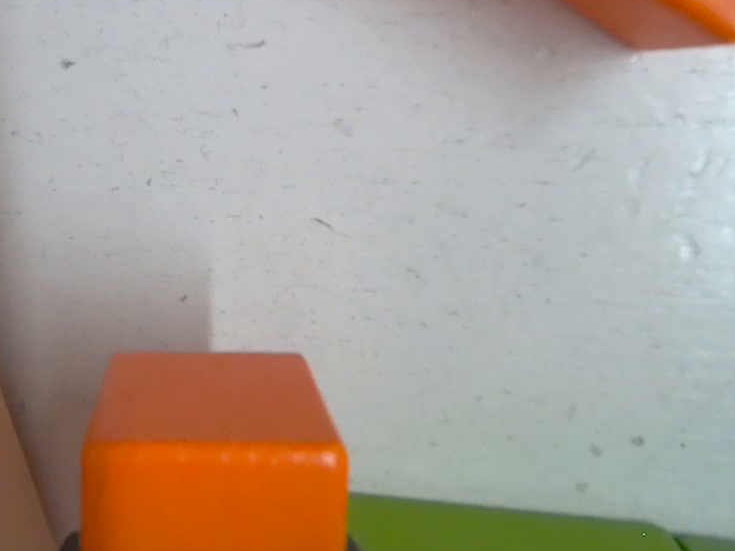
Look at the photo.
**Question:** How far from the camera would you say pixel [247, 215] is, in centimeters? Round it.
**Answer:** Approx. 13 centimeters.

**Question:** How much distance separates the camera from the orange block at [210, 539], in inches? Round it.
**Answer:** Approx. 3 inches.

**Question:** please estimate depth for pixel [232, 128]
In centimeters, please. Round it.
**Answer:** Approx. 13 centimeters.

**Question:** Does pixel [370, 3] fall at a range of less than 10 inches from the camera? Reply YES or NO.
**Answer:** YES.

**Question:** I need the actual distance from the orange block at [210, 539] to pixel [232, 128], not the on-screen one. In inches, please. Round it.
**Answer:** Approx. 3 inches.

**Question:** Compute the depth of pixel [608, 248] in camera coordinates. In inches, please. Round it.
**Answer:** Approx. 5 inches.

